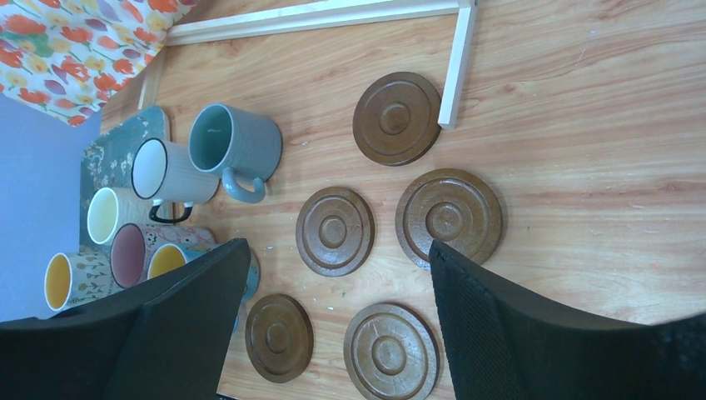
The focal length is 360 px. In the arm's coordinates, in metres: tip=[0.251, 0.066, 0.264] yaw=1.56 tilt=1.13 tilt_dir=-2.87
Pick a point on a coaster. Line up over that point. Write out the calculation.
Coaster: pixel (395, 127)
Spot straight below the gripper: (470, 256)
Offset right in the picture: about -0.073 m
Offset up in the picture: about 0.147 m
Picture right, in the arm's axes = (cos(yaw), sin(yaw)) = (cos(1.56), sin(1.56)) = (0.011, 1.000)
Picture up, in the arm's axes = (-sin(yaw), cos(yaw)) = (-1.000, 0.011)
Move = offset right * picture right + offset up * picture up = -0.073 * (0.011, 1.000) + 0.147 * (-1.000, 0.011) = (-0.148, -0.071) m
Target = tip + move = (0.251, 0.066) + (-0.148, -0.071) = (0.103, -0.005) m
Length of the move = sqrt((-0.148)^2 + (-0.071)^2) = 0.164 m
Lined up to begin with (within 0.02 m)? 0.164 >= 0.02, so no
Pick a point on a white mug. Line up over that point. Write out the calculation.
White mug: pixel (167, 181)
Spot straight below the gripper: (470, 256)
Offset right in the picture: about -0.377 m
Offset up in the picture: about 0.104 m
Picture right, in the arm's axes = (cos(yaw), sin(yaw)) = (cos(1.56), sin(1.56)) = (0.011, 1.000)
Picture up, in the arm's axes = (-sin(yaw), cos(yaw)) = (-1.000, 0.011)
Move = offset right * picture right + offset up * picture up = -0.377 * (0.011, 1.000) + 0.104 * (-1.000, 0.011) = (-0.108, -0.376) m
Target = tip + move = (0.251, 0.066) + (-0.108, -0.376) = (0.143, -0.310) m
Length of the move = sqrt((-0.108)^2 + (-0.376)^2) = 0.391 m
Lined up to begin with (within 0.02 m)? 0.391 >= 0.02, so no
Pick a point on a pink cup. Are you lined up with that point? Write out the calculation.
Pink cup: pixel (141, 237)
Spot straight below the gripper: (470, 256)
Offset right in the picture: about -0.392 m
Offset up in the picture: about 0.026 m
Picture right, in the arm's axes = (cos(yaw), sin(yaw)) = (cos(1.56), sin(1.56)) = (0.011, 1.000)
Picture up, in the arm's axes = (-sin(yaw), cos(yaw)) = (-1.000, 0.011)
Move = offset right * picture right + offset up * picture up = -0.392 * (0.011, 1.000) + 0.026 * (-1.000, 0.011) = (-0.030, -0.392) m
Target = tip + move = (0.251, 0.066) + (-0.030, -0.392) = (0.221, -0.326) m
Length of the move = sqrt((-0.030)^2 + (-0.392)^2) = 0.393 m
Lined up (within 0.02 m)? 0.393 >= 0.02, so no
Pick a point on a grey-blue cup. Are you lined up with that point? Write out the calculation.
Grey-blue cup: pixel (236, 137)
Spot straight below the gripper: (470, 256)
Offset right in the picture: about -0.255 m
Offset up in the picture: about 0.147 m
Picture right, in the arm's axes = (cos(yaw), sin(yaw)) = (cos(1.56), sin(1.56)) = (0.011, 1.000)
Picture up, in the arm's axes = (-sin(yaw), cos(yaw)) = (-1.000, 0.011)
Move = offset right * picture right + offset up * picture up = -0.255 * (0.011, 1.000) + 0.147 * (-1.000, 0.011) = (-0.150, -0.253) m
Target = tip + move = (0.251, 0.066) + (-0.150, -0.253) = (0.101, -0.187) m
Length of the move = sqrt((-0.150)^2 + (-0.253)^2) = 0.294 m
Lined up (within 0.02 m)? 0.294 >= 0.02, so no
